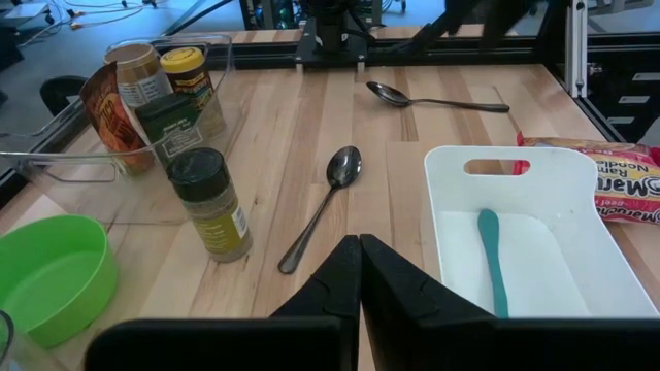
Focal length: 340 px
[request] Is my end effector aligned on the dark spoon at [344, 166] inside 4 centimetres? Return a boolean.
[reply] False
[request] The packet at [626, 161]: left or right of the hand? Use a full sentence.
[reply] To center on the packet at [626, 161], the arm must translate right.
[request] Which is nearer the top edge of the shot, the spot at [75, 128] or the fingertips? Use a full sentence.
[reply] The spot at [75, 128] is nearer the top of the shot than the fingertips.
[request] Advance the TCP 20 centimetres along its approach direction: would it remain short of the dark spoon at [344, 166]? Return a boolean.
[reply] True
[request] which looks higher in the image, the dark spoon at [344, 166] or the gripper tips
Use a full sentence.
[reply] In the image, the dark spoon at [344, 166] appears higher than the gripper tips.
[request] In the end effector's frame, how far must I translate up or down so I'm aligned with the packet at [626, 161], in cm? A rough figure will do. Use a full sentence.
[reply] In the gripper frame, the vertical correction needed to align with the packet at [626, 161] is 3 centimetres down.
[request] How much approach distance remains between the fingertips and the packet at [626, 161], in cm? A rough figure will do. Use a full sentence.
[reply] The forward distance from the fingertips along the tool axis to the packet at [626, 161] is 21 centimetres.
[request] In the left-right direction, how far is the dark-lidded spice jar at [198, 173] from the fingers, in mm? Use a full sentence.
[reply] I need to move sideways to line up with the dark-lidded spice jar at [198, 173], and the move is 111 millimetres left.
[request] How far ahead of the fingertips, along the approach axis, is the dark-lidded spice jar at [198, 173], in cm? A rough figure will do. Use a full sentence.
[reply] Moving straight along its axis, the tool tip reaches the level of the dark-lidded spice jar at [198, 173] after 14 centimetres.
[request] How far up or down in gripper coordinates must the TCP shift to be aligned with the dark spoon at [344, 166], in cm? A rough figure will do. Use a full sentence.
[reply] The up/down offset of the dark spoon at [344, 166] from the tool axis, in the gripper's frame, is 5 centimetres down.
